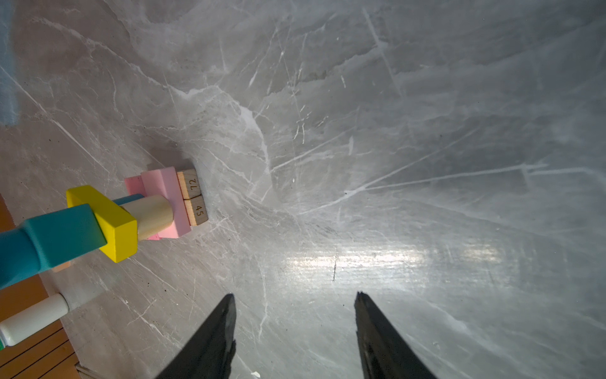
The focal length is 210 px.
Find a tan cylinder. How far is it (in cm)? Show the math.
Location: (150, 209)
Opposite edges: (142, 198), (159, 231)
Size in the image = √((159 − 142)² + (231 − 198)²) = 37 px
Actual size ≈ 2.9 cm
Distance = focal length × actual size ÷ size in the image = 210 × 2.9 ÷ 37 = 16.5 cm
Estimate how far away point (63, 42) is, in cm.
24.8
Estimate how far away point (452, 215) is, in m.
0.12
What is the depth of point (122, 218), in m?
0.15
